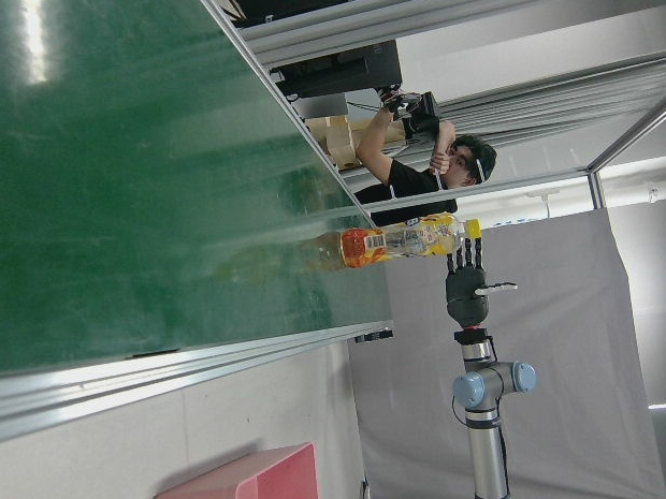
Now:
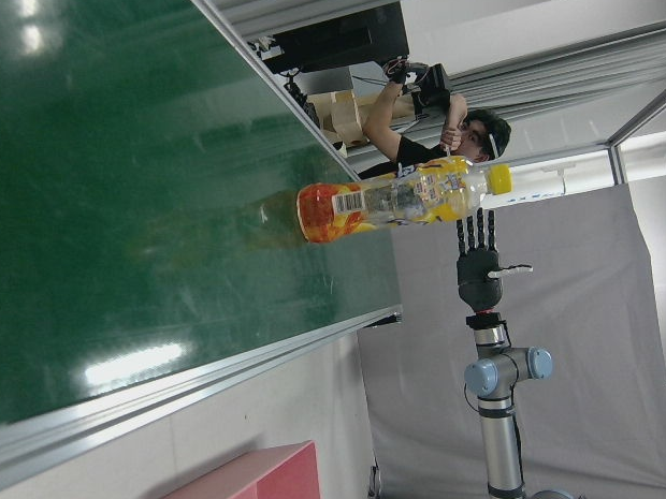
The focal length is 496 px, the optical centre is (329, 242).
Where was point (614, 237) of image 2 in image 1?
[595, 259]
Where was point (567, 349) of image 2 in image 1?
[551, 366]
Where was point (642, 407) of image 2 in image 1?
[622, 422]
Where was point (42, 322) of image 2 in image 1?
[147, 288]
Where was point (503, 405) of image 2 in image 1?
[489, 416]
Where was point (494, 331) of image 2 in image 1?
[481, 346]
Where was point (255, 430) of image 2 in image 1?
[256, 433]
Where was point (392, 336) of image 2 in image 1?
[383, 352]
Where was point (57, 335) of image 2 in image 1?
[155, 299]
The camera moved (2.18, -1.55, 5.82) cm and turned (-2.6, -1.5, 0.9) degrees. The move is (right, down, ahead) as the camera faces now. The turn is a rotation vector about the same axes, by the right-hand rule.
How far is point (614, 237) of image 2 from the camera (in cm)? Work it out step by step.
Match in image 1: (595, 259)
Lens distortion: small
With the camera's turn undone = (595, 259) rotated by (2.6, 1.5, -0.9) degrees = (612, 232)
Shift in y = 232 - 237 = -5 px, too small to triangulate
Depth ~ 152.6 cm
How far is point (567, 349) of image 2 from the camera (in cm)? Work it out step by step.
Match in image 1: (551, 366)
Lens distortion: small
With the camera's turn undone = (551, 366) rotated by (2.6, 1.5, -0.9) degrees = (566, 340)
Shift in y = 340 - 349 = -9 px, too small to triangulate
Depth ~ 153.8 cm
